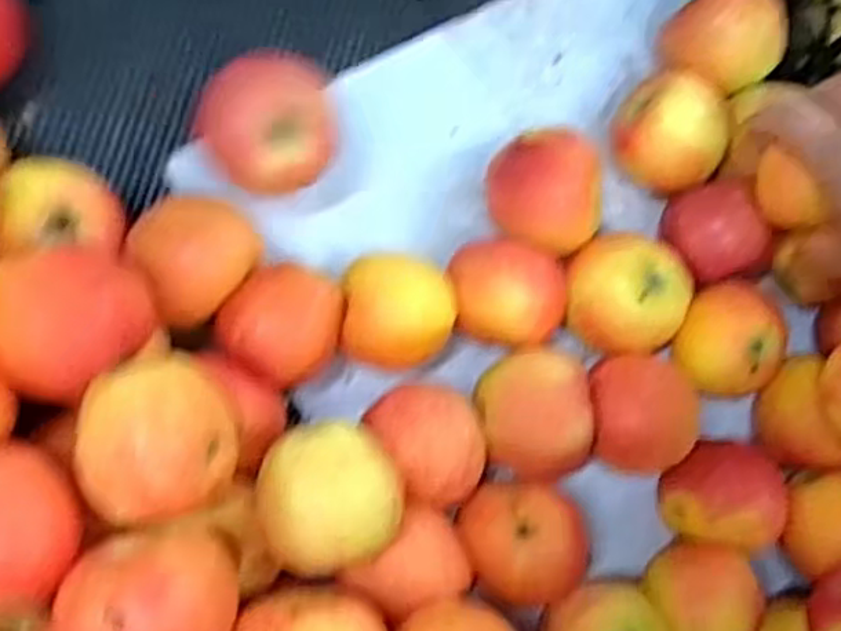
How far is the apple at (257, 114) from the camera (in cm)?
45.7
